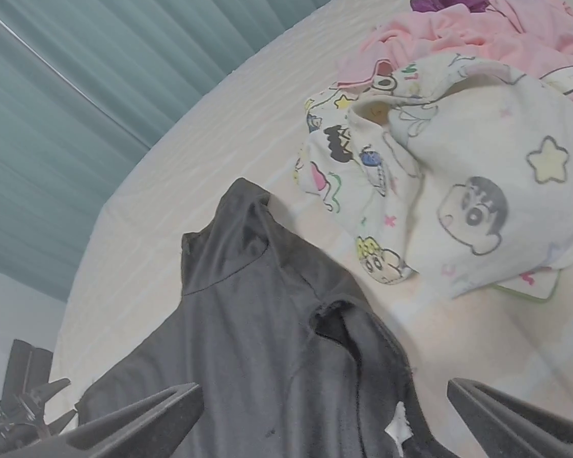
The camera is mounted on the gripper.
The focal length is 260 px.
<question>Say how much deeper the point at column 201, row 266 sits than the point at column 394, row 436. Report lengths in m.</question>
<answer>0.198 meters</answer>
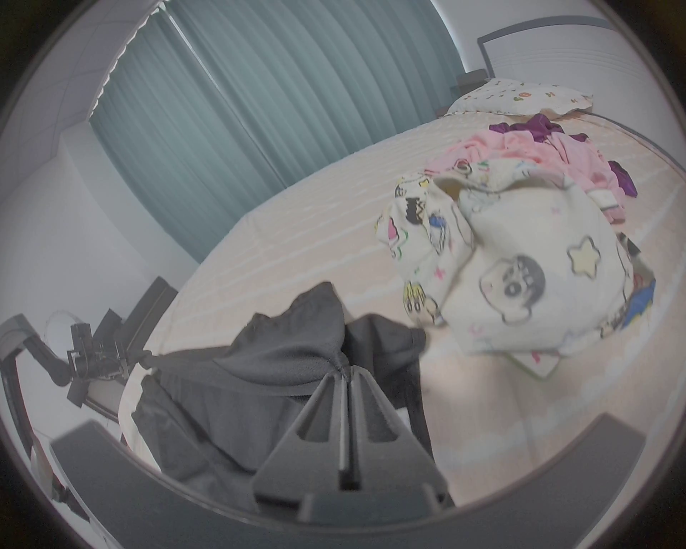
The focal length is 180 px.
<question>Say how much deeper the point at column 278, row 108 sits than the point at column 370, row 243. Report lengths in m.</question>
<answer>0.761 meters</answer>
